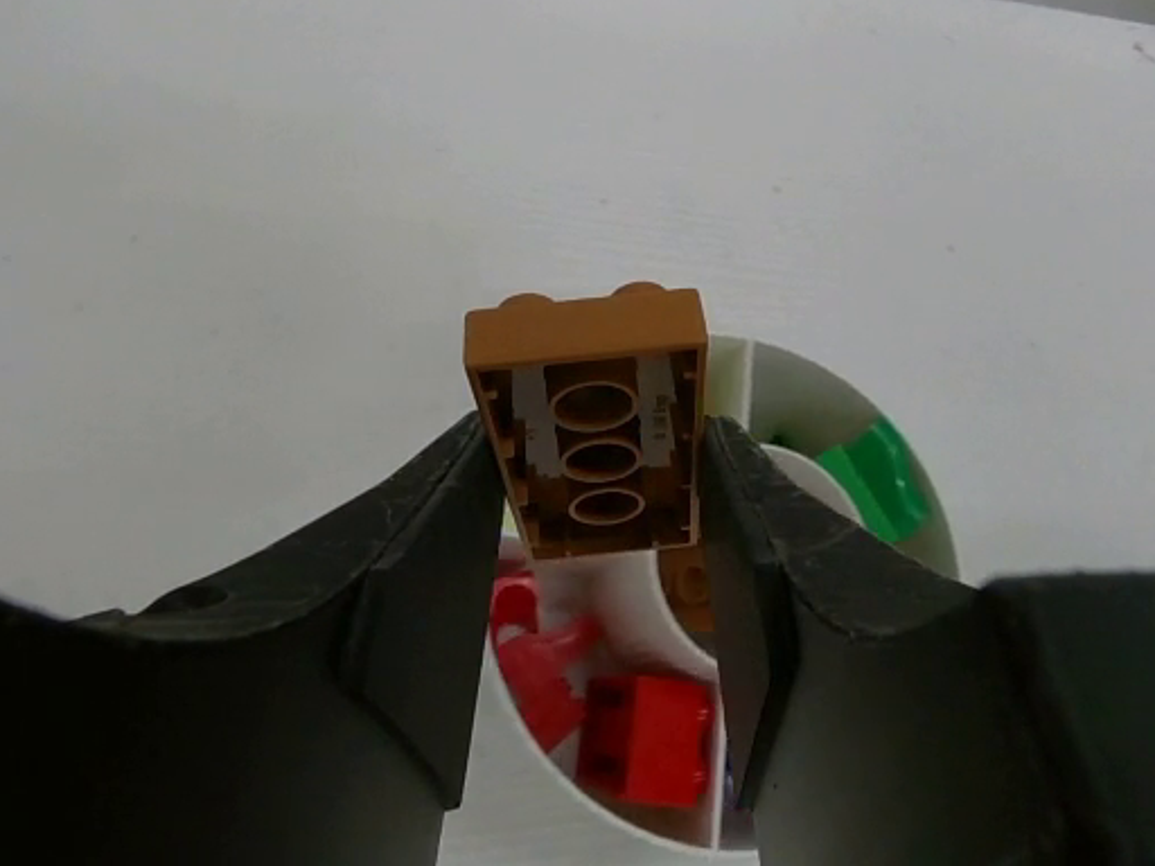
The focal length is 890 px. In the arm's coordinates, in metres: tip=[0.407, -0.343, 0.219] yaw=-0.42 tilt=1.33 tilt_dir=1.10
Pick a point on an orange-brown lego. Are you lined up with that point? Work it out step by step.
Orange-brown lego: at (587, 386)
Going straight down, the gripper lands at: (596, 433)
Offset right in the image ~ -0.005 m
Offset up in the image ~ 0.000 m
Image right, in the arm's axes = (cos(yaw), sin(yaw)) = (cos(-0.42), sin(-0.42)) = (0.913, -0.408)
Image up, in the arm's axes = (-sin(yaw), cos(yaw)) = (0.408, 0.913)
Move = offset right * image right + offset up * image up = -0.005 * (0.913, -0.408) + 0.000 * (0.408, 0.913) = (-0.005, 0.002) m
New position = tip + move = (0.407, -0.343) + (-0.005, 0.002) = (0.402, -0.341) m
Length of the move = sqrt((-0.005)**2 + 0.002**2) = 0.005 m
Lined up (within 0.02 m)? 0.005 < 0.02, so yes
